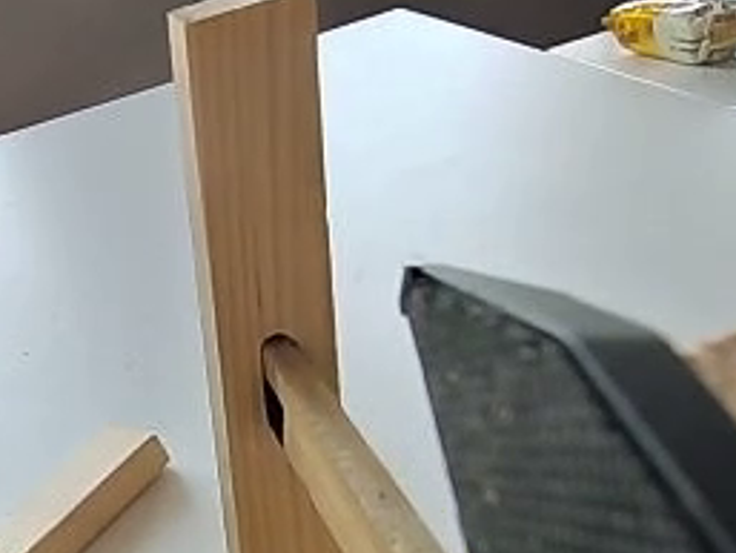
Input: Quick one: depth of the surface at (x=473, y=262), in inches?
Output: about 21.3 in
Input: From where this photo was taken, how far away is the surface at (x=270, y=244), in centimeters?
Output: about 22.9 cm
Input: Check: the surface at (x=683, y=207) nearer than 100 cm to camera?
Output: yes
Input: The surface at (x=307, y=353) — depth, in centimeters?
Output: about 24.0 cm
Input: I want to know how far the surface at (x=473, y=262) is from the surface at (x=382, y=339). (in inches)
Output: about 3.4 in
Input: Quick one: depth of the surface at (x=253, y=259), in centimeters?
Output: about 22.9 cm
